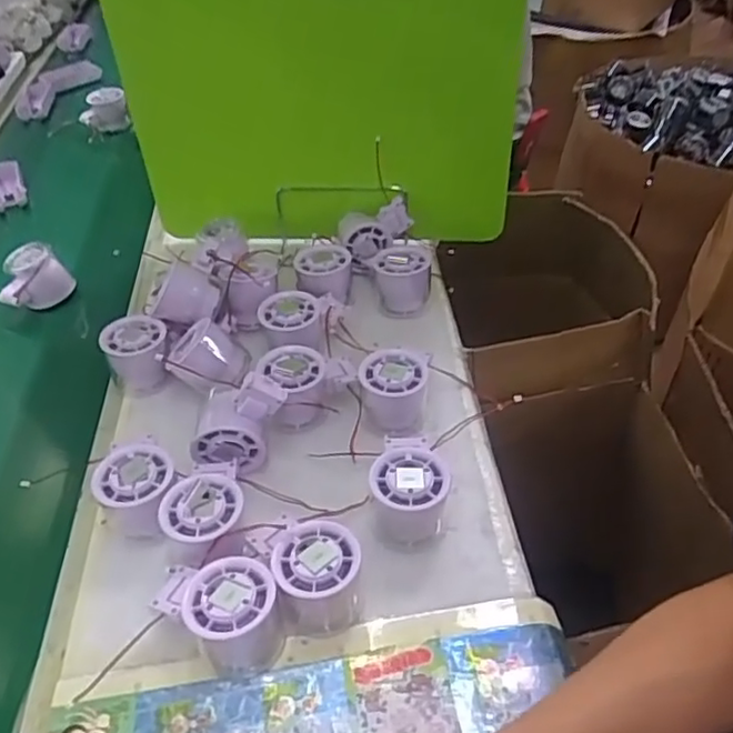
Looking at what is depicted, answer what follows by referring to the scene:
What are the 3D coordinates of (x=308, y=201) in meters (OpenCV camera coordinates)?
(-0.067, -0.190, 0.803)

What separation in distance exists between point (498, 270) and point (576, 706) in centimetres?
89.5

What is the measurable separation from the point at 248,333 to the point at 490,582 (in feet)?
1.128

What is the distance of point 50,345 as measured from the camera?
83.3 cm

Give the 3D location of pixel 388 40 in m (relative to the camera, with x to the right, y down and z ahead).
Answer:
(0.021, -0.310, 0.664)

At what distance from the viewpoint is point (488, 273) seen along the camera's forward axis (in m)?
1.199

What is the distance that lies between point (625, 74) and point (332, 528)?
1.413m

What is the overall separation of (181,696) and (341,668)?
0.104m

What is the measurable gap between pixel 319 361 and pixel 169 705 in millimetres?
287

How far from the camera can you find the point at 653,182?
133.0 centimetres

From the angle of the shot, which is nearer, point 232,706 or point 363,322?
point 232,706

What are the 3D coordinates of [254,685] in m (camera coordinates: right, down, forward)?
(-0.072, 0.206, 0.450)

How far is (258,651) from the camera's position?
0.465 meters

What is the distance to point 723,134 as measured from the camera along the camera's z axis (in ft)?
4.407

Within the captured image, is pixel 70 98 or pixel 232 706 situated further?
pixel 70 98

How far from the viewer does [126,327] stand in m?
0.647

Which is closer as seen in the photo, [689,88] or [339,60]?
[339,60]

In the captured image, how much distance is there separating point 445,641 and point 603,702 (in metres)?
0.115

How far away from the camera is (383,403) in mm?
578

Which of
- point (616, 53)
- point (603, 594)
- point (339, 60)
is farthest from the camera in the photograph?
point (616, 53)

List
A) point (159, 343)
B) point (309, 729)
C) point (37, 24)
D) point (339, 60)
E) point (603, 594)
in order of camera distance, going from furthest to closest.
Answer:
1. point (37, 24)
2. point (603, 594)
3. point (339, 60)
4. point (159, 343)
5. point (309, 729)

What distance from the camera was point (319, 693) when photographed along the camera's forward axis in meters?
0.445

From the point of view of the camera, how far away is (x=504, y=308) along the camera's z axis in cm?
124.8
